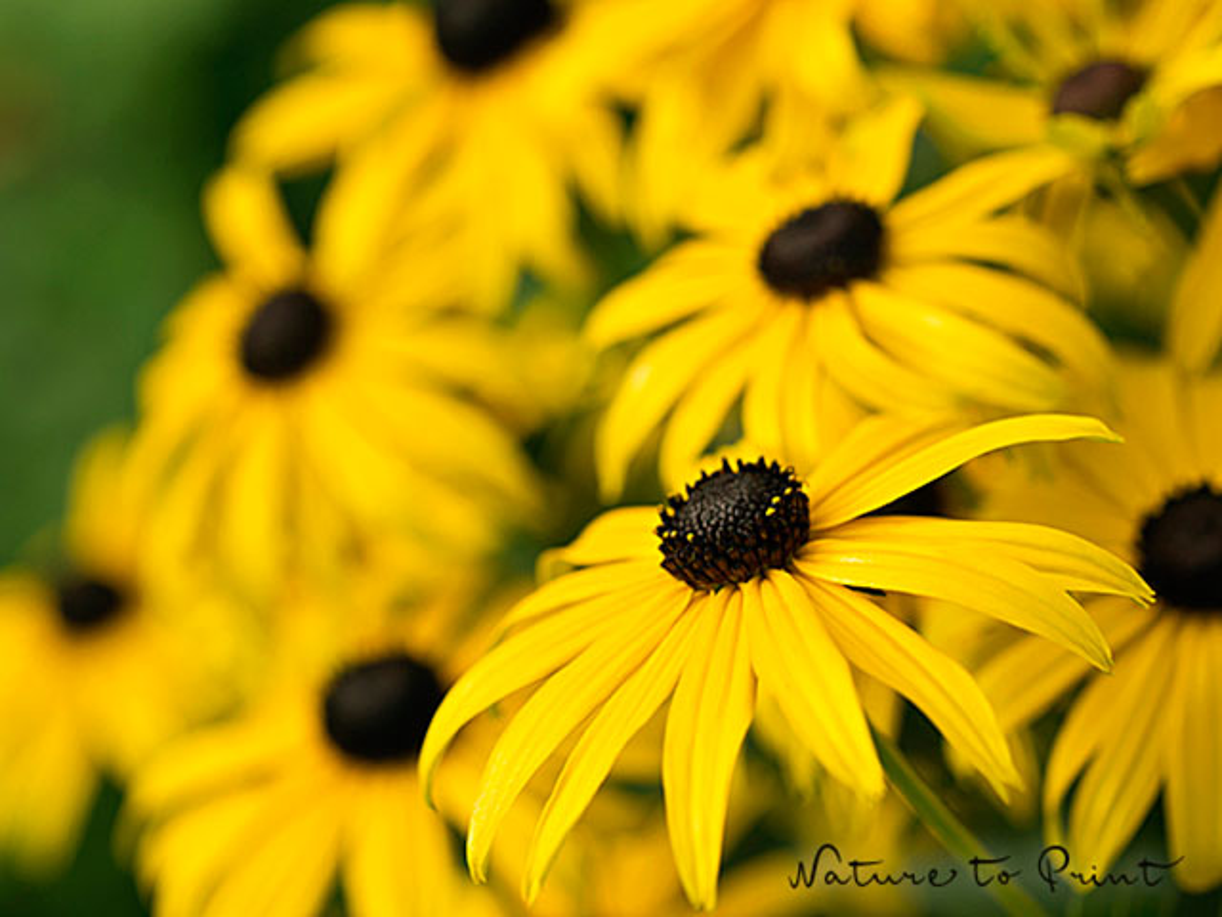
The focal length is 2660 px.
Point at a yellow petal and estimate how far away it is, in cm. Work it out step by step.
Pixel: (705, 744)
Edge pixels: (690, 900), (724, 591)
Apparent span = √((724 - 690)² + (900 - 591)²) = 311 px
Physical span ≈ 2.7 cm
Distance = focal length × physical span / apparent span = 2660 × 2.7 / 311 = 23.1 cm
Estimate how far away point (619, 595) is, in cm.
25.2
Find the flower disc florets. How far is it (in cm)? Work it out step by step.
Pixel: (734, 524)
Edge pixels: (663, 560), (804, 493)
Apparent span = √((804 - 663)² + (560 - 493)²) = 156 px
Physical span ≈ 1.5 cm
Distance = focal length × physical span / apparent span = 2660 × 1.5 / 156 = 25.6 cm
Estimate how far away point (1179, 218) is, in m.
0.285
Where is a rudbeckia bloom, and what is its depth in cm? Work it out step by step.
Pixel: (764, 633)
Edge pixels: (421, 765), (1108, 438)
Apparent span = √((1108 - 421)² + (765 - 438)²) = 761 px
Physical span ≈ 6.8 cm
Distance = focal length × physical span / apparent span = 2660 × 6.8 / 761 = 23.8 cm
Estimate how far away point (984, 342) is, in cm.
26.2
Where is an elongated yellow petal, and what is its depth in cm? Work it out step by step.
Pixel: (1012, 545)
Edge pixels: (841, 526), (1150, 591)
Apparent span = √((1150 - 841)² + (591 - 526)²) = 316 px
Physical span ≈ 2.8 cm
Distance = focal length × physical span / apparent span = 2660 × 2.8 / 316 = 23.6 cm
